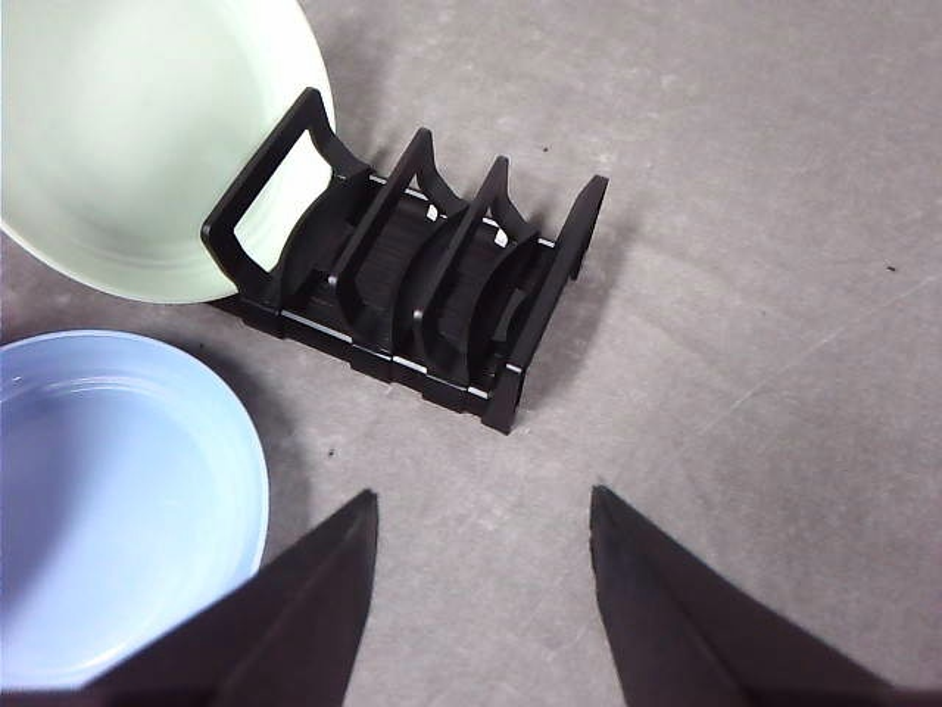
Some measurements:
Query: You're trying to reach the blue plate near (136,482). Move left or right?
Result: Left
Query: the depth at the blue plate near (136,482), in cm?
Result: 33.1 centimeters
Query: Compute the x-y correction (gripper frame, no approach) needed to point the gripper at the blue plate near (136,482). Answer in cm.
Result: Left: 17.3 centimeters and down: 10.8 centimeters
